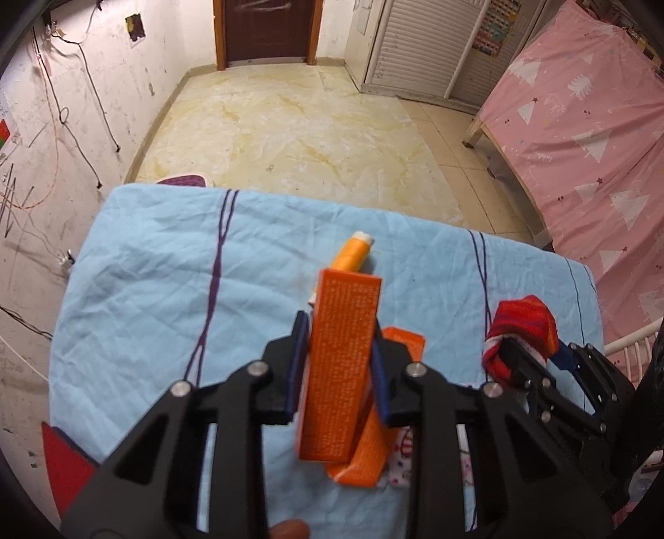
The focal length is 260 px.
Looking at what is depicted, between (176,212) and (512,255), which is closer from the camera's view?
(176,212)

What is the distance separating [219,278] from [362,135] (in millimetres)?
1506

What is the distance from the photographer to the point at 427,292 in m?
0.174

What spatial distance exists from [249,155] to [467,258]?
51.73 inches

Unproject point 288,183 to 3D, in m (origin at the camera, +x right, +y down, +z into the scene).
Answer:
(-0.231, -0.377, 1.180)

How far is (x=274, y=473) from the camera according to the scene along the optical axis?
0.356ft

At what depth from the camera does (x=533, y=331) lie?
0.132 meters

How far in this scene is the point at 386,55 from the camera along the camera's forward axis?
54.11 inches

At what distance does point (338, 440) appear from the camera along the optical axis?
0.097 meters

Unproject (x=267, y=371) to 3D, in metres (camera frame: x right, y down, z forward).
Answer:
(-0.022, 0.036, 0.076)

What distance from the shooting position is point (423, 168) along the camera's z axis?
137.2cm

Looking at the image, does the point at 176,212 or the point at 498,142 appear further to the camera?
the point at 498,142

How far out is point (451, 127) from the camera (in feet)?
5.493

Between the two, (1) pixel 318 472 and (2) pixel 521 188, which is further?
(2) pixel 521 188

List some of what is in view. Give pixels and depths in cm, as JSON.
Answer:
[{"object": "blue-sheeted counter", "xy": [145, 290], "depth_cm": 14.0}]

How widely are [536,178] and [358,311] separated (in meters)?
1.538

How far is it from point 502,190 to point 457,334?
1739 millimetres

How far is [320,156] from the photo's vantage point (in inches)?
50.74
